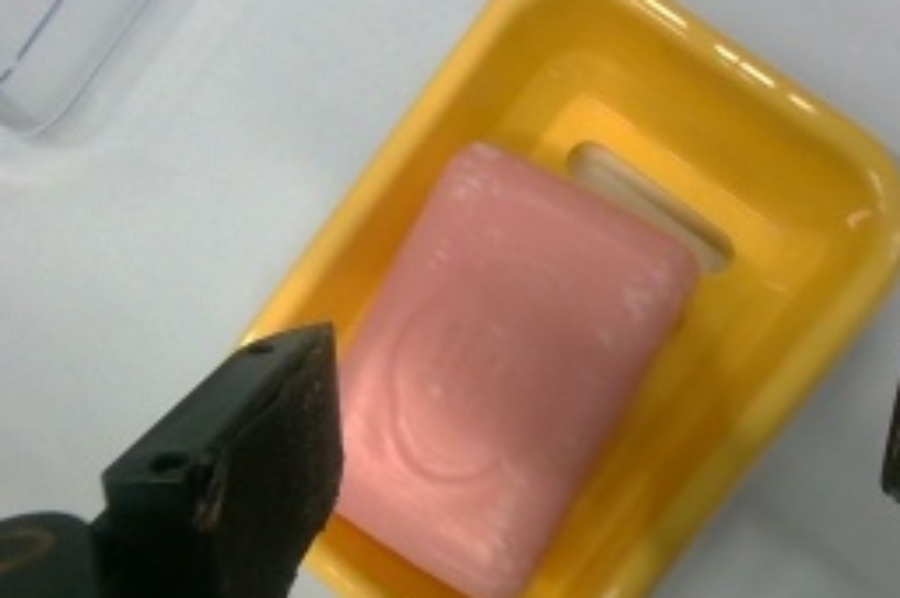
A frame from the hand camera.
I need the length of the soap located at column 506, row 393. Measure in cm. Around 9.4 centimetres
10 centimetres wide hole, the soap located at column 506, row 393 pass or not Yes
From where this photo was taken, how far away is the dish located at column 803, row 264 in cm? Around 15.6 centimetres
How far away does the soap located at column 506, row 393 sit from the point where this was shot in cm? Around 13.7 centimetres
